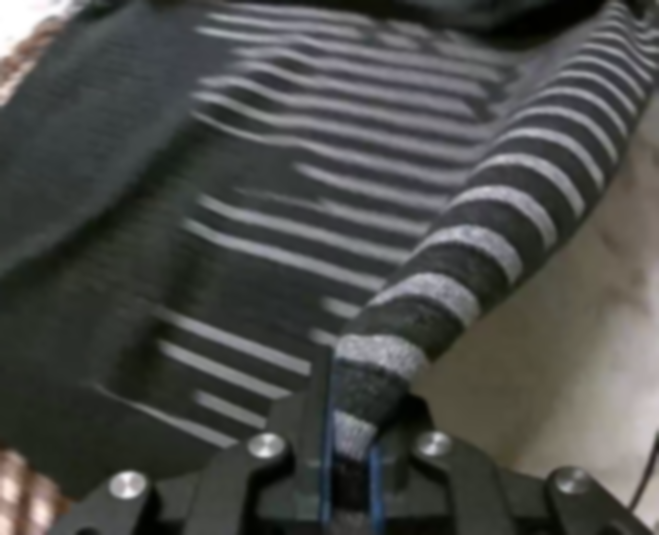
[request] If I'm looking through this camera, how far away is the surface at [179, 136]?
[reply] I'd estimate 26.5 cm.
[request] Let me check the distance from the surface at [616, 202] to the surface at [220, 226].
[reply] About 23.4 cm.
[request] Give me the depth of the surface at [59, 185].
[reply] 26.2 cm from the camera.
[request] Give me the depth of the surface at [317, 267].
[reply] Its depth is about 23.1 cm.
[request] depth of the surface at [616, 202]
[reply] Roughly 22.8 cm.
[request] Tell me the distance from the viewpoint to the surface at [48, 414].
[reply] Looks like 21.3 cm.
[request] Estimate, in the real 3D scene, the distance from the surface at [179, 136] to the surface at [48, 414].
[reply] Estimated: 19.1 cm.
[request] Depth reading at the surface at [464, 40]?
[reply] Looks like 27.6 cm.
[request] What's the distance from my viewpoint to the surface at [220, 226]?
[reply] The depth is 24.3 cm.
